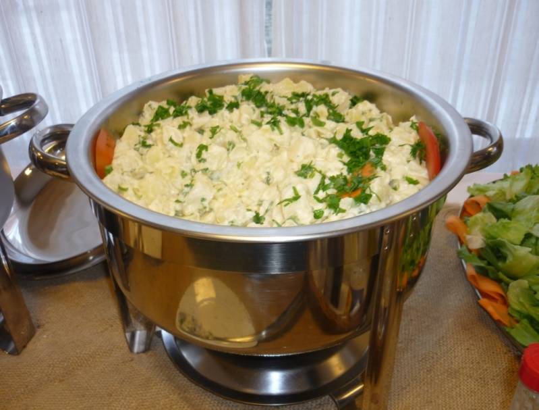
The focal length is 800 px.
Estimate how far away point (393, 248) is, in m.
0.69
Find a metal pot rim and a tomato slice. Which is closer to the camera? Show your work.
Metal pot rim: at (265, 234), depth ≈ 65.6 cm
Tomato slice: at (430, 149), depth ≈ 81.8 cm
Depths: 65.6 < 81.8
Answer: metal pot rim
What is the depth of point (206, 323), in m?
0.74
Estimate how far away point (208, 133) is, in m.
0.88
